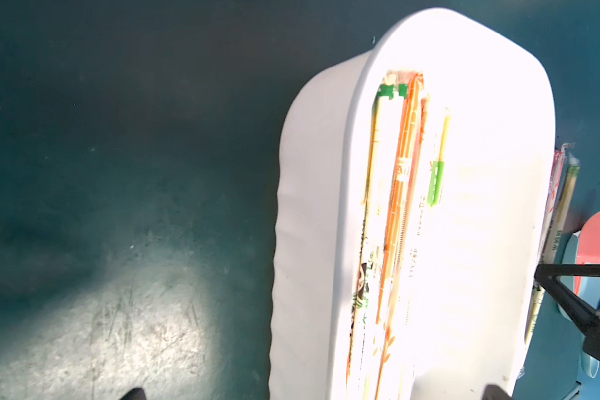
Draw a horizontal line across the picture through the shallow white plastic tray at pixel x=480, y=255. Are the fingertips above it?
No.
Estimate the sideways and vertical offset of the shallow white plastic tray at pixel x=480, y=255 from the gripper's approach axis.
It's 109 millimeters right and 47 millimeters down in the gripper's frame.
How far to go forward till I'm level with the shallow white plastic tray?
About 116 millimeters.
